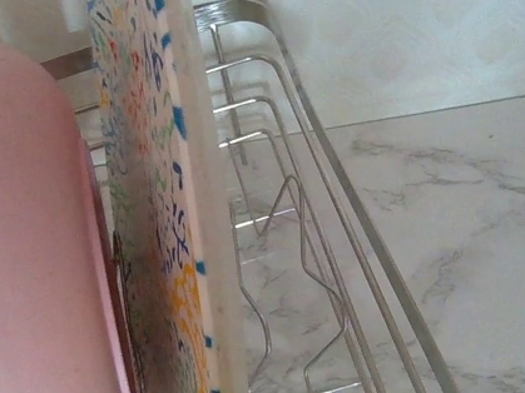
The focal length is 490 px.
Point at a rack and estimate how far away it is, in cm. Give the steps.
Location: (295, 200)
Edges: (254, 330), (394, 262)
Apparent size = √((394 - 254)² + (330 - 262)²) = 156 px
Real size ≈ 9.5 cm
Distance = focal length × real size / apparent size = 490 × 9.5 / 156 = 29.8 cm
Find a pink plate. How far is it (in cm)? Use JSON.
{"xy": [30, 272], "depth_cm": 11.7}
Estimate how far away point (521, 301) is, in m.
0.279
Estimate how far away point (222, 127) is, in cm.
32.8
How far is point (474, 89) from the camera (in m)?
0.327
